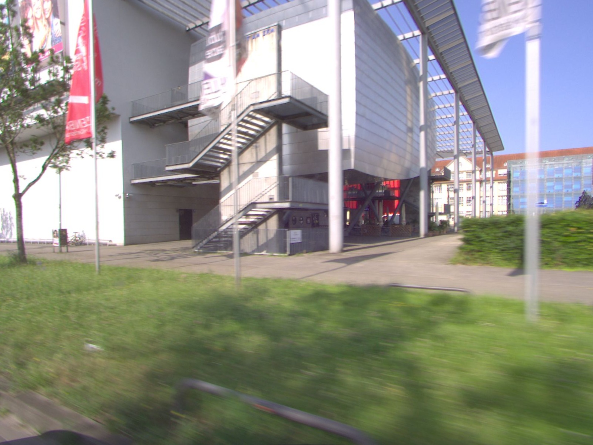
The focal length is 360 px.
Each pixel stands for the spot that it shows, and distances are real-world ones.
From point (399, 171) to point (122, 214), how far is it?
762 inches

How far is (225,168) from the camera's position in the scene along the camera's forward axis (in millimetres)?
19576

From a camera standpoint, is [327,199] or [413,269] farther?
[327,199]

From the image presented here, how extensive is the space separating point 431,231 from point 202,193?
770 inches

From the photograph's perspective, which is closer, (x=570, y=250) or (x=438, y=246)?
(x=570, y=250)

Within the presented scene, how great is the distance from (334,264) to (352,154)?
9.38 meters

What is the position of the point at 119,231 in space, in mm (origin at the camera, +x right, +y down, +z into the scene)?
(-11938, 618, 24766)

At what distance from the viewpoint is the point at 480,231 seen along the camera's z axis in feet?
35.8

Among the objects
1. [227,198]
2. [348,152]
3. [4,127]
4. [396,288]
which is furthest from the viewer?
[348,152]

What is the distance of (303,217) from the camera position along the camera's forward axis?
43.6 meters

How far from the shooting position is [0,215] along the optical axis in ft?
116

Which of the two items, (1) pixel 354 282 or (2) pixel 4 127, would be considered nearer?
(1) pixel 354 282

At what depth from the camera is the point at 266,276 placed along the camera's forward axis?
890 cm

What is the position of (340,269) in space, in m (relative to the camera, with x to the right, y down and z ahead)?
(1.36, 1.38, 11.07)

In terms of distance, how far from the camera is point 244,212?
16.4 metres

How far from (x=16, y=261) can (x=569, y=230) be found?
17.3 m

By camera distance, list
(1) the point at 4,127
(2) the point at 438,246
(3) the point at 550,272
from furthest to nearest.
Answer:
(2) the point at 438,246, (1) the point at 4,127, (3) the point at 550,272

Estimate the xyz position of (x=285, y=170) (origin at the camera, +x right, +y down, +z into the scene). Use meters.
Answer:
(-0.67, -3.03, 22.06)

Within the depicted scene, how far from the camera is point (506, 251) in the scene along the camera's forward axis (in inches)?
412

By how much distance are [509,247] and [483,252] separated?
2.28 feet

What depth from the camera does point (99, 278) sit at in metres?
8.25

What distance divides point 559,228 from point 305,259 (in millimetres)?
7924

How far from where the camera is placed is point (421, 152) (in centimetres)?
2945
